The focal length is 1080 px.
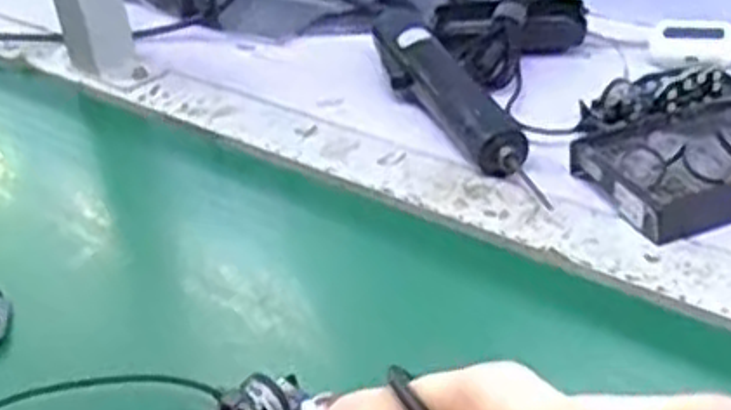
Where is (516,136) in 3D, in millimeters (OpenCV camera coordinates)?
(89, -40, 633)

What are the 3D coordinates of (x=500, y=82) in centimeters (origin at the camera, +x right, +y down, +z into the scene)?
(9.2, -8.3, 73.3)

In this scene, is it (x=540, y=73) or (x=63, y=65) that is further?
(x=63, y=65)

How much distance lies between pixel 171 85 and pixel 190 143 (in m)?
0.044

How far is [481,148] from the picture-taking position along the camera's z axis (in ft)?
2.058

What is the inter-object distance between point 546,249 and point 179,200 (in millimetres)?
332

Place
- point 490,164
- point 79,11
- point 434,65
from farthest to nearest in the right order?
point 79,11 > point 434,65 > point 490,164

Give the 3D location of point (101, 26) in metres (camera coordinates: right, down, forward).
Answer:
(-0.194, -0.131, 0.801)

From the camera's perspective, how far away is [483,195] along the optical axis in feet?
2.046

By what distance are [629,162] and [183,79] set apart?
1.173ft

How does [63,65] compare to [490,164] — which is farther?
[63,65]

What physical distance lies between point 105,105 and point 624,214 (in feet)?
1.327

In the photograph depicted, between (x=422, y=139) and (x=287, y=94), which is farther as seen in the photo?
(x=287, y=94)

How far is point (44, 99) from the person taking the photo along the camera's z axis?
807 mm

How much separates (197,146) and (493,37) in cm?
23.1

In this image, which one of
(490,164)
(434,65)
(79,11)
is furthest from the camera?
(79,11)

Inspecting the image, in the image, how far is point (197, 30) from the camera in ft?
2.854

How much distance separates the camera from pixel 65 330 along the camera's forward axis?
0.797m

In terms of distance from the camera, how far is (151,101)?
0.767 m

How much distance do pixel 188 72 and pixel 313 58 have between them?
0.094m

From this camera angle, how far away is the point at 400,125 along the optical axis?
71.0 centimetres

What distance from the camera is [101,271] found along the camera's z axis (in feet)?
2.630

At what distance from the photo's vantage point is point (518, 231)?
58.8 cm
